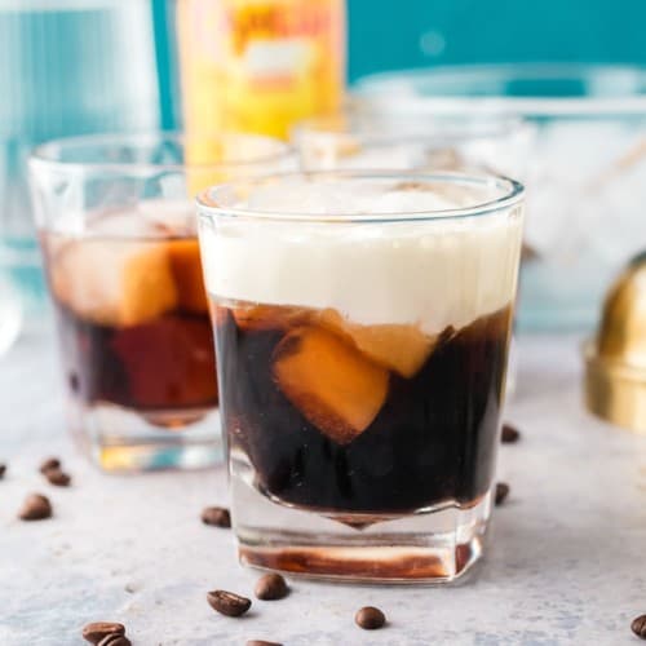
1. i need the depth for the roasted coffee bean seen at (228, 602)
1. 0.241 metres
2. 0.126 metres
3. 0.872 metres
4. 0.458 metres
4.
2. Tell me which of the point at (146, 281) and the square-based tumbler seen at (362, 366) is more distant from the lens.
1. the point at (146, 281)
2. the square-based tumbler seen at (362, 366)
1.
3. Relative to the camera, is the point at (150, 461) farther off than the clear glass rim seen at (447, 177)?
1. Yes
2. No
1.
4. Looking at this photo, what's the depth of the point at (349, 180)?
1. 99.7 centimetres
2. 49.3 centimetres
2.
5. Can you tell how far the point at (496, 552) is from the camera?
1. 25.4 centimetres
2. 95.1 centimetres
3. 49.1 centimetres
3.
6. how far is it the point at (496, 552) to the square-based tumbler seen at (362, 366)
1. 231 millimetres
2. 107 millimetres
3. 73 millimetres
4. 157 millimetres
3.
